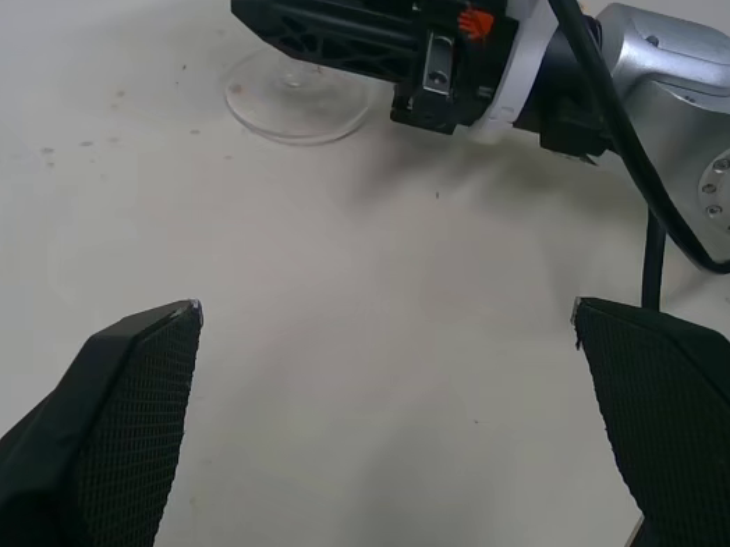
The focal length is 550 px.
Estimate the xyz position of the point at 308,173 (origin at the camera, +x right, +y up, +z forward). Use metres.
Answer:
(-0.025, 0.044, 0.238)

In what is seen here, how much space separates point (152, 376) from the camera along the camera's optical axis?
0.079m

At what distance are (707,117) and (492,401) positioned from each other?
126mm

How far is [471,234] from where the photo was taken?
9.50 inches

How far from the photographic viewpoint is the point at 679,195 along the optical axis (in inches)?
8.63

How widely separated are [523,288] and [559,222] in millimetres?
52

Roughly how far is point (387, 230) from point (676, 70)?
4.72 inches

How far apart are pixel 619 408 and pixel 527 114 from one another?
0.151 m

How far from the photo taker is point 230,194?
0.219m

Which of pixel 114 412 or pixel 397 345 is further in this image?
pixel 397 345

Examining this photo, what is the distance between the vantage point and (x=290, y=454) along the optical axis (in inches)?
6.35

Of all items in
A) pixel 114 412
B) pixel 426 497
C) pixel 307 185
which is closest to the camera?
pixel 114 412

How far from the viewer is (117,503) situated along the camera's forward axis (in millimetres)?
66

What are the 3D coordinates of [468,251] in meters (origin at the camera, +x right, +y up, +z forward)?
(0.044, 0.009, 0.235)

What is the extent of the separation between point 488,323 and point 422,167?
0.085m

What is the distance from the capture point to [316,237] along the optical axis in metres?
0.218

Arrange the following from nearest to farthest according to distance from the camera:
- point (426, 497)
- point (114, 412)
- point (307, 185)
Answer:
point (114, 412) < point (426, 497) < point (307, 185)

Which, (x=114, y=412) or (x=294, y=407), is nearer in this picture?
(x=114, y=412)

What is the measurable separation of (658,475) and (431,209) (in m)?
0.176

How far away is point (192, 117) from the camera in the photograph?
24.0 cm

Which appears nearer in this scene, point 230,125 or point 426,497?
point 426,497

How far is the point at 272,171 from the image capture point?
233mm

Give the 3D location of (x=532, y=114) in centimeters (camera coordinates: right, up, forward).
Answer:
(6.5, 6.1, 21.2)
